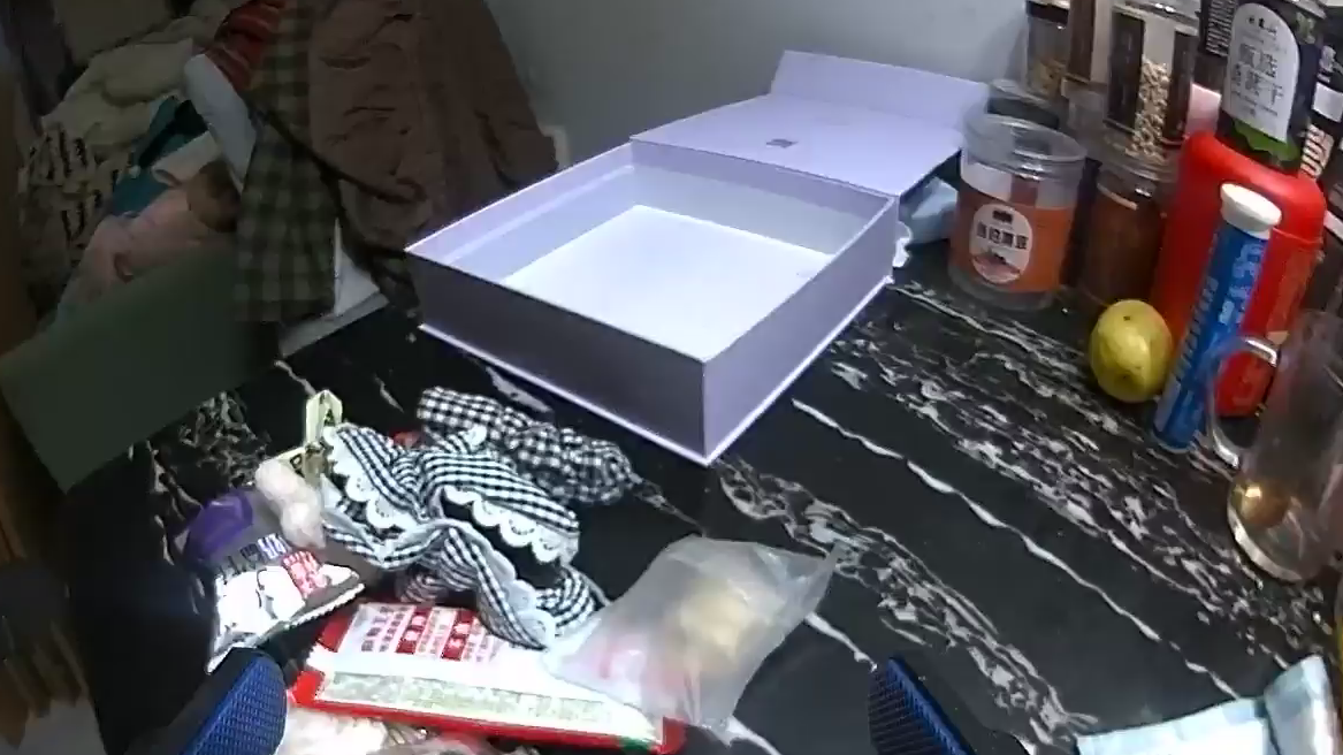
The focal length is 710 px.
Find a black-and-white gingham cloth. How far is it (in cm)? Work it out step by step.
Pixel: (588, 471)
Endpoints: (418, 409), (631, 488)
Apparent size = sqrt((631 - 418)^2 + (488 - 409)^2) = 227 px
Actual size: about 9.8 cm
Distance from the camera = focal length * actual size / apparent size = 710 * 9.8 / 227 = 30.7 cm
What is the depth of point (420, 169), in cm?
89.7
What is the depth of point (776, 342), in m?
0.333
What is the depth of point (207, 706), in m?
0.087
